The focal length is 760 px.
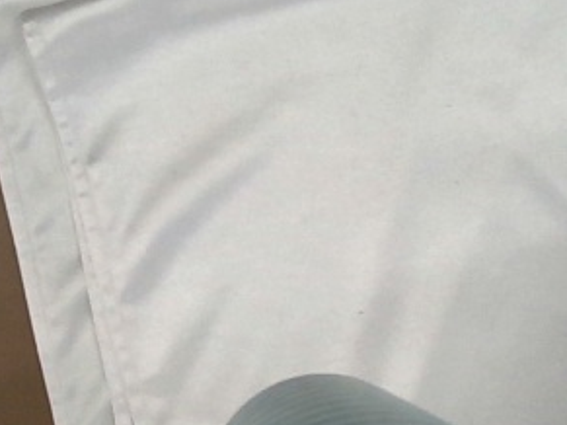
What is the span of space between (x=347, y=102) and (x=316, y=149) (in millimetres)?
35

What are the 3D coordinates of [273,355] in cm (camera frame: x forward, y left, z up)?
(49.0, 0.7, -9.4)

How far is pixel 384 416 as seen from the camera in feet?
0.516

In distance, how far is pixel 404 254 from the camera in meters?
0.491

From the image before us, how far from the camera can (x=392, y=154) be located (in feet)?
1.600

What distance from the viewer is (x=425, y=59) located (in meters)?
0.485

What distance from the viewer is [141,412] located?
488mm

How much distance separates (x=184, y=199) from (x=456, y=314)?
0.629 feet

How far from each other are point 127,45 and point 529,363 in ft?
1.079

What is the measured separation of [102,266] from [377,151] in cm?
19.0

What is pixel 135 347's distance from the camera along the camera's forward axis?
1.594ft

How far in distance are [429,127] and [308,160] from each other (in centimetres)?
7.9

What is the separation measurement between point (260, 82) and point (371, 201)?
0.337ft

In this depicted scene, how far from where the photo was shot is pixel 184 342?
487mm

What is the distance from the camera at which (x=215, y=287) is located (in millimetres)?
487

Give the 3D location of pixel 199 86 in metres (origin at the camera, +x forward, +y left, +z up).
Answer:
(0.481, 0.053, 0.078)

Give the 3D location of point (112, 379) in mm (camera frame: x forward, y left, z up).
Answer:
(486, 113, -110)

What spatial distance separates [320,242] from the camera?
488 millimetres
